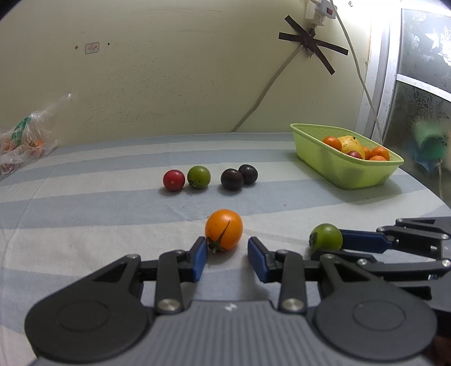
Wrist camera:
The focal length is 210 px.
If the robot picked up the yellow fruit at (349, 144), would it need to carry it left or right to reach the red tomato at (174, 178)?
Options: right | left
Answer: left
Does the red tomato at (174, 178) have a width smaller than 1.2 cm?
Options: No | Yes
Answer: No
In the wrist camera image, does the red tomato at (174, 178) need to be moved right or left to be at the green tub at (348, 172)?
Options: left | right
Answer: right
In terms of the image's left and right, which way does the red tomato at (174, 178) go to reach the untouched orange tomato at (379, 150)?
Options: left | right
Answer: right
